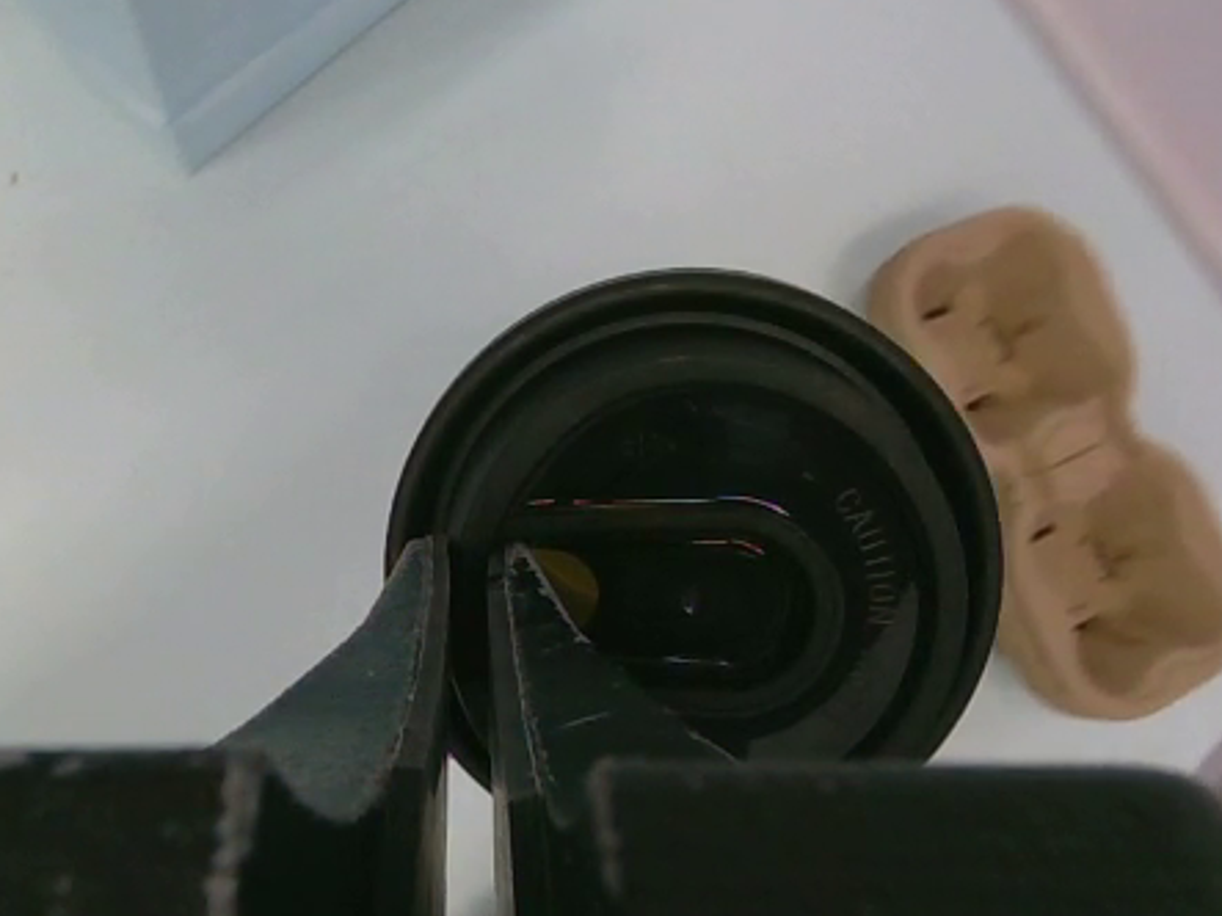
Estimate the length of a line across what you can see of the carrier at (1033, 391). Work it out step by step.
True size ≈ 21.4 cm
Edge pixels: (964, 218), (1160, 707)
Size in pixels = √((1160 - 964)² + (707 - 218)²) = 527 px
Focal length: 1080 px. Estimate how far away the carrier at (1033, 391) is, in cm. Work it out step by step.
Distance from the camera = focal length × true size / size in pixels = 1080 × 21.4 / 527 = 43.9 cm
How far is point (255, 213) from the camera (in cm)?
44.0
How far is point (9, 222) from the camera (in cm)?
41.9
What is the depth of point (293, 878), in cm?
3.8
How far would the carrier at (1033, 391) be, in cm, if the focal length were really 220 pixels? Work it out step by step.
Distance from the camera = focal length × true size / size in pixels = 220 × 21.4 / 527 = 8.9 cm
